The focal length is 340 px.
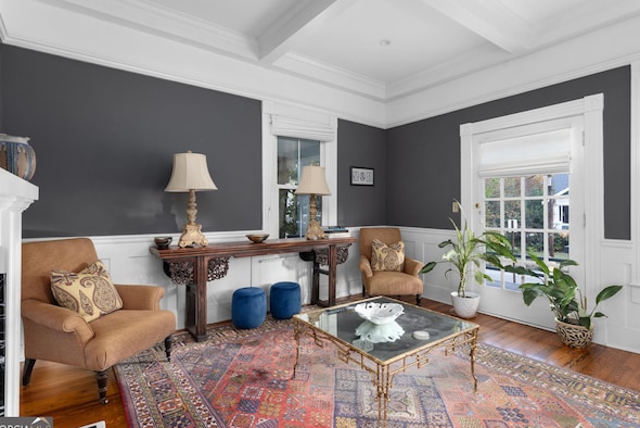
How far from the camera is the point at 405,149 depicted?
4.68m

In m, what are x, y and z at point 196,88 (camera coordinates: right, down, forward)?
(-1.20, -1.23, 3.39)

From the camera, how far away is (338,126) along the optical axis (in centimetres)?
444

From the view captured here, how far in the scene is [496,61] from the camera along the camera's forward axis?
3.48 m

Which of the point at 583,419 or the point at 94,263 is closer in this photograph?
the point at 583,419

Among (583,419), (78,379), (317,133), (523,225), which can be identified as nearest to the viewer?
(583,419)

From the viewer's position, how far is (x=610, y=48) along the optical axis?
2.79 m

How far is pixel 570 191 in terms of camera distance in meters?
3.12

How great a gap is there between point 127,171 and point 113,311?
122cm

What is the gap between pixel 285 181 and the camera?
13.4 ft

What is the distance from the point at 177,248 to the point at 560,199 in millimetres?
3533

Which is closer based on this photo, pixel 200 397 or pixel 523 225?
pixel 200 397

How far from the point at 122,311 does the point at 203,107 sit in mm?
1993

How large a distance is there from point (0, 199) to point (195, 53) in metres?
2.59

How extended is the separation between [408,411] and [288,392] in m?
0.73

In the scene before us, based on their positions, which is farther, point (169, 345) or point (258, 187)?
point (258, 187)

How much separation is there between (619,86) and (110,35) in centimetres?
429

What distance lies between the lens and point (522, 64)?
3.36 m

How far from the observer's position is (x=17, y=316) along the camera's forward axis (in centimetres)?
162

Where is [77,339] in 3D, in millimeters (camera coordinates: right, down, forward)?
(-1381, 714, 2021)

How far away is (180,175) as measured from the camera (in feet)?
9.73

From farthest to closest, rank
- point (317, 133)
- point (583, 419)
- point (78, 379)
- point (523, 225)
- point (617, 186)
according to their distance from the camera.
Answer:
point (317, 133) → point (523, 225) → point (617, 186) → point (78, 379) → point (583, 419)

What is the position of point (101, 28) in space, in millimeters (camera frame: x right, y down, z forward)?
(-1812, -1538, 2889)
